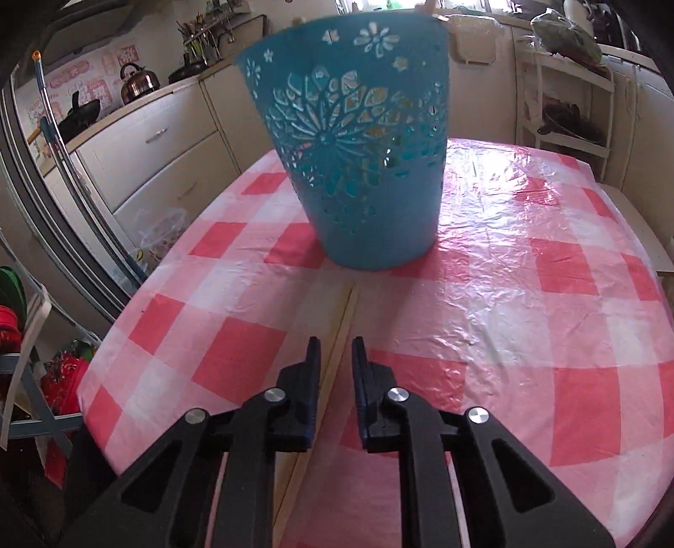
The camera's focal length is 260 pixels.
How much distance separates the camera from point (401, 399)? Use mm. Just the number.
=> 75
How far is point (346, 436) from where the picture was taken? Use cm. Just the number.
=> 11.0
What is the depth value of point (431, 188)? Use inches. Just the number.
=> 5.5
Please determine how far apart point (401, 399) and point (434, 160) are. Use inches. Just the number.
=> 4.8
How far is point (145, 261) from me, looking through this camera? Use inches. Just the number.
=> 27.5
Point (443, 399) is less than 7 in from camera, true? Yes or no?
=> Yes
